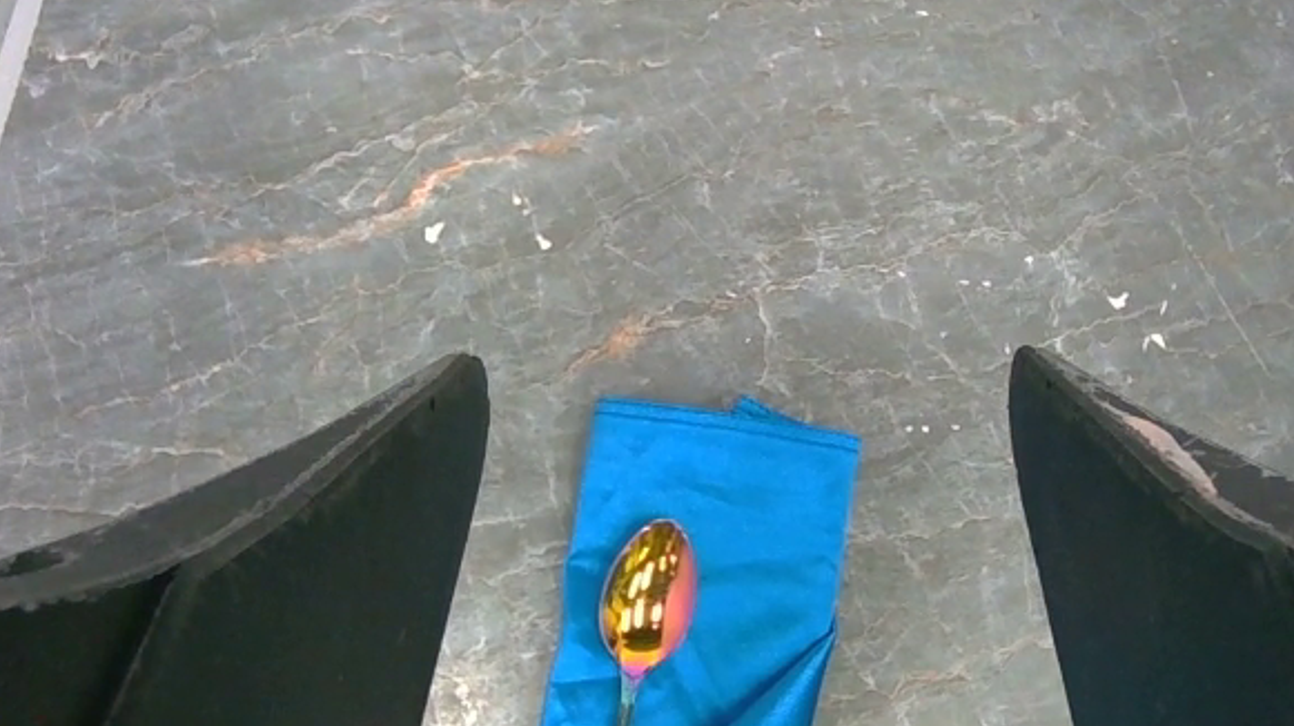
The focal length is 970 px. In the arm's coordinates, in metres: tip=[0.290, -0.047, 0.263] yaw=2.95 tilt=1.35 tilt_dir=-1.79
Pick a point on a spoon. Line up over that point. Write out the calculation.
Spoon: pixel (653, 568)
Spot straight below the gripper: (671, 581)
Error right in the image ≈ -0.006 m
Error up in the image ≈ 0.004 m
Image right, in the arm's axes = (cos(yaw), sin(yaw)) = (cos(2.95), sin(2.95)) = (-0.982, 0.190)
Image up, in the arm's axes = (-sin(yaw), cos(yaw)) = (-0.190, -0.982)
Move = error right * image right + error up * image up = -0.006 * (-0.982, 0.190) + 0.004 * (-0.190, -0.982) = (0.005, -0.005) m
New position = tip + move = (0.290, -0.047) + (0.005, -0.005) = (0.295, -0.052) m
Length of the move = sqrt(0.005^2 + (-0.005)^2) = 0.007 m
Lined up before the move (within 0.02 m)? 0.007 < 0.02, so yes
